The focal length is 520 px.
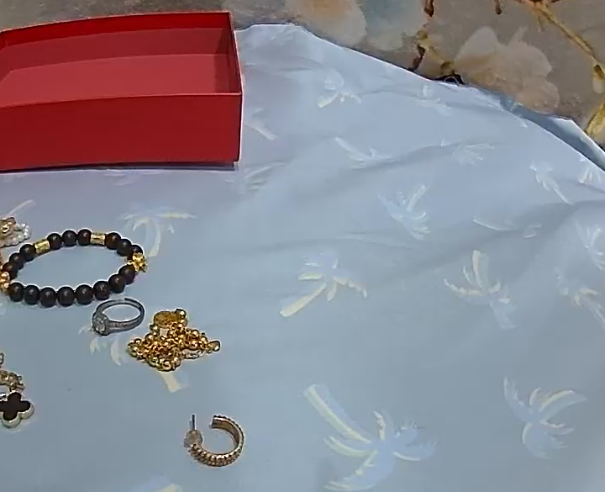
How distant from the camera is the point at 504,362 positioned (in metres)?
0.222

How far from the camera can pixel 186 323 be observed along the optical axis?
0.679 ft

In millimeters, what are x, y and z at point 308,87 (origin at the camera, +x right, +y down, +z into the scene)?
(9, -140, 447)

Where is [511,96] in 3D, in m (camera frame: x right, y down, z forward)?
(0.242, -0.180, 0.552)

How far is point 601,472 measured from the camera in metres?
0.174

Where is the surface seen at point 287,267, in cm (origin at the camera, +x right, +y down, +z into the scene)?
(-0.7, 1.0, 25.6)

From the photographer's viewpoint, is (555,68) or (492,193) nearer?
(492,193)

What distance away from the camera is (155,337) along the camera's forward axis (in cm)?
19.7

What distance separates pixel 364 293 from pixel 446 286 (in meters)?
0.048

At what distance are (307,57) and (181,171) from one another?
0.719 ft

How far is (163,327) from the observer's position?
8.03 inches

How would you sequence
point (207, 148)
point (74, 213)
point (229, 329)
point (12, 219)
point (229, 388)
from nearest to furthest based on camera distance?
point (229, 388), point (229, 329), point (12, 219), point (74, 213), point (207, 148)

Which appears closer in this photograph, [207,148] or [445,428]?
[445,428]

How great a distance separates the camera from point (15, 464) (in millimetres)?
134

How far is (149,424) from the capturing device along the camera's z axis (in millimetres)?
160

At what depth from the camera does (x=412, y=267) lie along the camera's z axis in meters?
0.274

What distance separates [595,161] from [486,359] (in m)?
0.389

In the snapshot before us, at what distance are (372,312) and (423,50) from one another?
0.410 m

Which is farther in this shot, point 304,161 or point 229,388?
point 304,161

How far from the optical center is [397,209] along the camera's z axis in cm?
32.8

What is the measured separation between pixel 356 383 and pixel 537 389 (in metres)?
0.088

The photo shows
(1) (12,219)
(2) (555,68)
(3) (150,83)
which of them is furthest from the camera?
(2) (555,68)

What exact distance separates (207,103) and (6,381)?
209 millimetres
